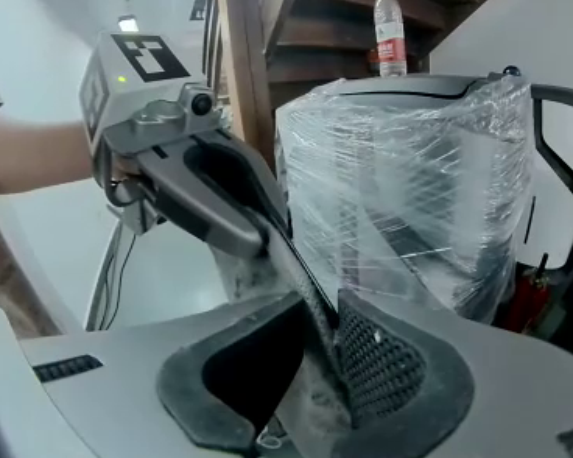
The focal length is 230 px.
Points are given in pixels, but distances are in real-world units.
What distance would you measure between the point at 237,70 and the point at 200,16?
3.08m

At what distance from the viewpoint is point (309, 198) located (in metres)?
0.65

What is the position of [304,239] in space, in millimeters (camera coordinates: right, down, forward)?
(56, 33, 747)

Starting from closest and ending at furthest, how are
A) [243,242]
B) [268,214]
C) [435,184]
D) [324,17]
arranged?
[243,242], [268,214], [435,184], [324,17]

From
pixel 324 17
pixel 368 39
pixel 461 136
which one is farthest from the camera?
pixel 368 39

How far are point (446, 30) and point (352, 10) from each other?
86.8cm

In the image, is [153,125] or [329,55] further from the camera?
[329,55]

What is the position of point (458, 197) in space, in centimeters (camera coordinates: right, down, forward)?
(29.5, -4.4, 34.1)

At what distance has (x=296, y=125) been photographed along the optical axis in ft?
1.94

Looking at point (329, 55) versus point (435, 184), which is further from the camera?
point (329, 55)

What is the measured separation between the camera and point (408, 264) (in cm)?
45.5

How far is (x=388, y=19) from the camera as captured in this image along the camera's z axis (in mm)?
351

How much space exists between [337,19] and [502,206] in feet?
3.76

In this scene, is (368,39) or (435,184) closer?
(435,184)

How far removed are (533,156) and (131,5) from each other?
156.19 inches

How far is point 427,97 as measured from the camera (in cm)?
31.1

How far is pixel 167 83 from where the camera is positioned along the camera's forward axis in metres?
0.15

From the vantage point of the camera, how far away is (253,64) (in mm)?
866

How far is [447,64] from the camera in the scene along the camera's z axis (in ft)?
3.81

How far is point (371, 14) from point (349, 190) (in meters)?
1.04

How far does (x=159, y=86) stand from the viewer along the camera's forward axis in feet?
0.47

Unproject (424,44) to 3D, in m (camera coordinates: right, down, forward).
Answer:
(0.979, -1.292, 1.172)

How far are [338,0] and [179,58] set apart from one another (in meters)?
0.95
